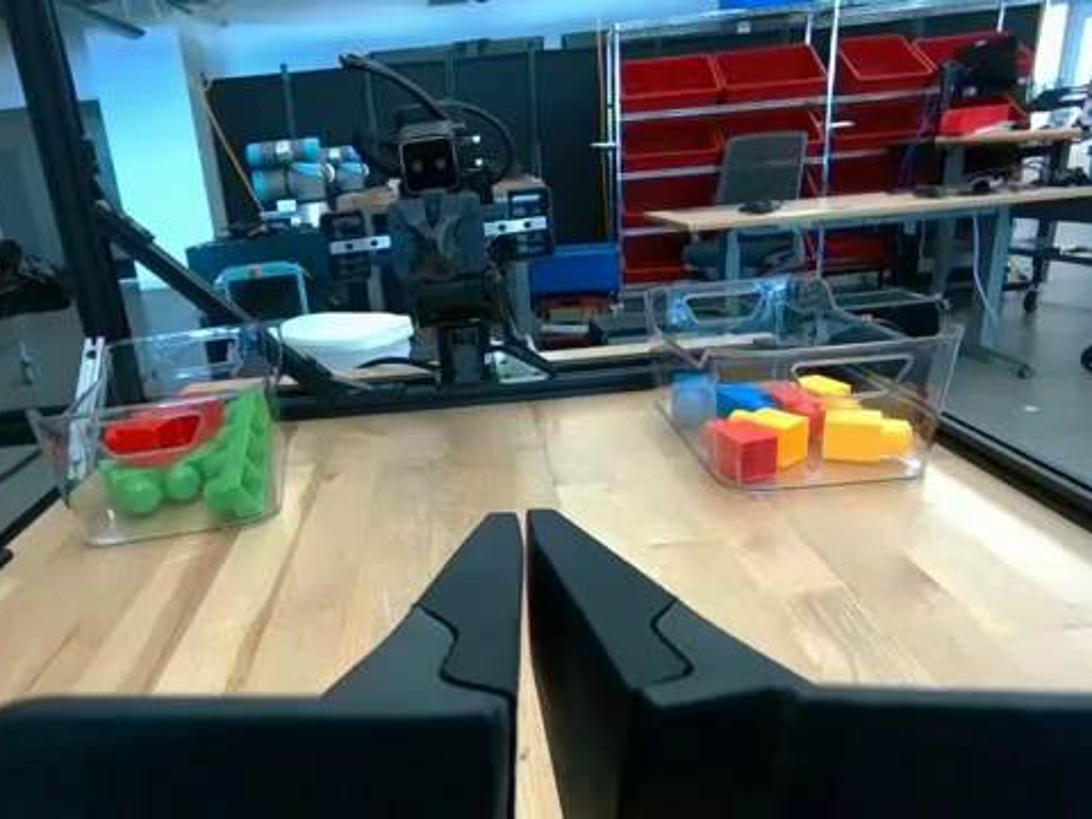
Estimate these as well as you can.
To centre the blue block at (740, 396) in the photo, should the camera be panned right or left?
right
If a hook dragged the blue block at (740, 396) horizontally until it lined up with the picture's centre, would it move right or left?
left
